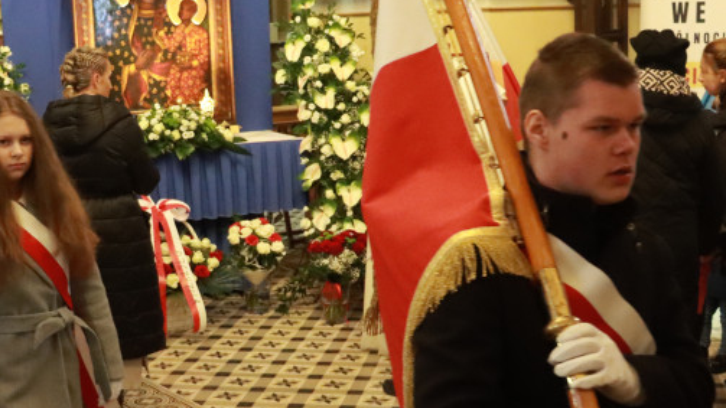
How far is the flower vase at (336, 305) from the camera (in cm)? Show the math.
Edges: (331, 280), (338, 323)
Real span ≈ 27.0 cm
Apparent span = √((338 − 331)² + (323 − 280)²) = 44 px
Focal length ≈ 1280 px
Distance from the camera = focal length × real span / apparent span = 1280 × 27.0 / 44 = 785.5 cm
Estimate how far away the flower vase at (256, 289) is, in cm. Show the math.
Edges: (256, 269), (256, 309)
Real span ≈ 27.5 cm
Apparent span = 309 − 269 = 40 px
Distance from the camera = focal length × real span / apparent span = 1280 × 27.5 / 40 = 880.0 cm
